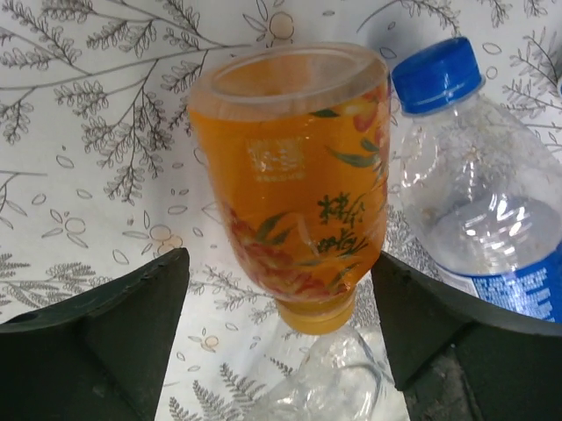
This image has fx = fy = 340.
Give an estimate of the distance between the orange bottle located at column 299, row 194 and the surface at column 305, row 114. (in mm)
22 mm
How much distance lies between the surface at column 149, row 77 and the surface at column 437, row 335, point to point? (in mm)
137 mm
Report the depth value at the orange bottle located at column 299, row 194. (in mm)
95 mm
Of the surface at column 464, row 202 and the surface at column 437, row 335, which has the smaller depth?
the surface at column 437, row 335
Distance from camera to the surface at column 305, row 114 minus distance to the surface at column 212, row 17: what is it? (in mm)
-52 mm
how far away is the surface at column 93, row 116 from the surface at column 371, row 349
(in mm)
206 mm
